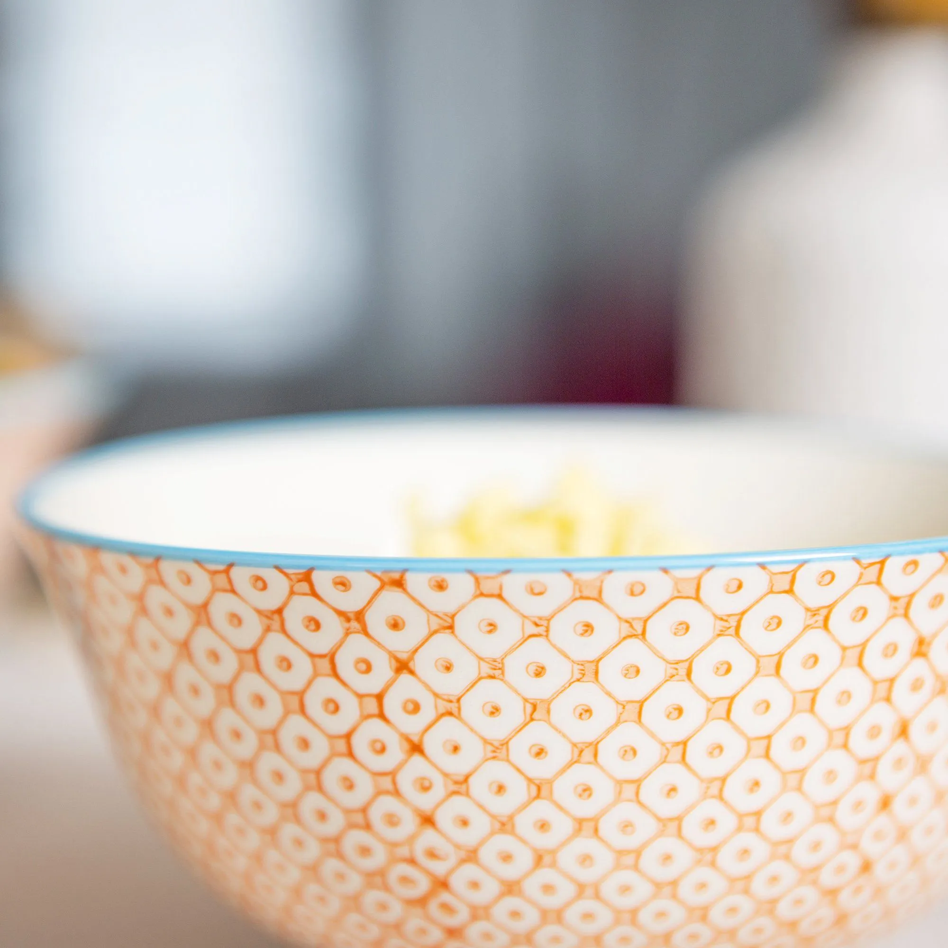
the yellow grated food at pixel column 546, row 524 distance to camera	313 mm
